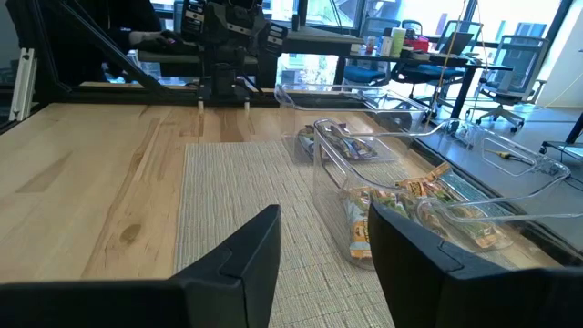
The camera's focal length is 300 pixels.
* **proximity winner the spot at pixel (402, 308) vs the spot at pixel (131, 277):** the spot at pixel (402, 308)
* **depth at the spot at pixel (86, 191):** 37.3 cm
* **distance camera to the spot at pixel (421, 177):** 45.3 cm
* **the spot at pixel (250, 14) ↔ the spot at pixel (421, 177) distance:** 40.0 cm
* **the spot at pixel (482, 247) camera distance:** 34.9 cm
